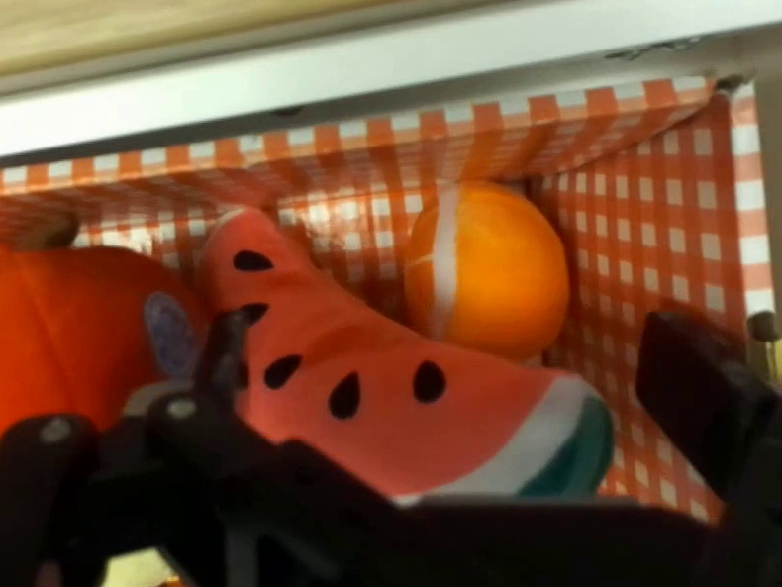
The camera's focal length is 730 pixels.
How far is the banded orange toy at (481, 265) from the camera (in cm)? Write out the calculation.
Real span ≈ 4.8 cm
Edges: (405, 244), (569, 290)
Span in the image = √((569 − 405)² + (290 − 244)²) = 170 px
Depth = focal length × real span ÷ span in the image = 730 × 4.8 ÷ 170 = 20.6 cm
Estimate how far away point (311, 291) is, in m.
0.198
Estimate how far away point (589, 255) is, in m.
0.207
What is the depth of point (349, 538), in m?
0.082
